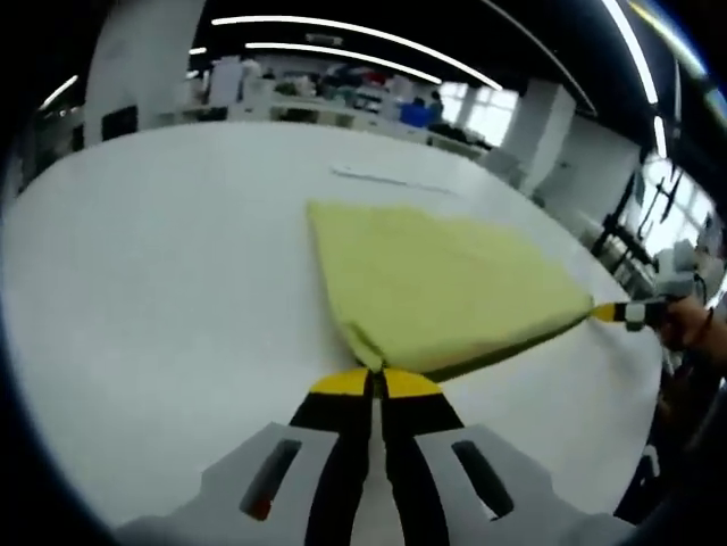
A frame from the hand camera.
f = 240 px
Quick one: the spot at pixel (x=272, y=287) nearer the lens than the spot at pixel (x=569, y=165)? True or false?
true

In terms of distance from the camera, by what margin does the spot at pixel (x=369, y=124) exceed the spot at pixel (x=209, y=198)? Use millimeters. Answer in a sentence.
Compared with the spot at pixel (x=209, y=198), the spot at pixel (x=369, y=124) is farther from the lens by 1740 millimeters.

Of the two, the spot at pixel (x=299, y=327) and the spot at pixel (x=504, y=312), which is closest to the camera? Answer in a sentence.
Looking at the spot at pixel (x=299, y=327) and the spot at pixel (x=504, y=312), what sits nearer the lens is the spot at pixel (x=299, y=327).

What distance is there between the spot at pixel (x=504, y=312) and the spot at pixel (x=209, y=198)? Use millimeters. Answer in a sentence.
Between the spot at pixel (x=504, y=312) and the spot at pixel (x=209, y=198), the distance is 336 millimeters.

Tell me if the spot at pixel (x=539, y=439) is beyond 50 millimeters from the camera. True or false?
true

